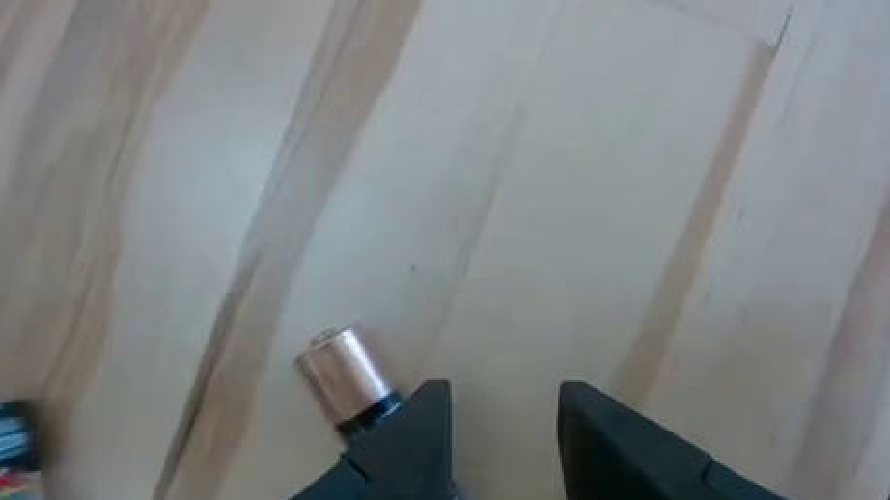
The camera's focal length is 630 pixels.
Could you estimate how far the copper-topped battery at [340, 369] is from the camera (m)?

Roughly 0.124 metres.

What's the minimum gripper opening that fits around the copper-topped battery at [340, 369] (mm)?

Approximately 13 millimetres.

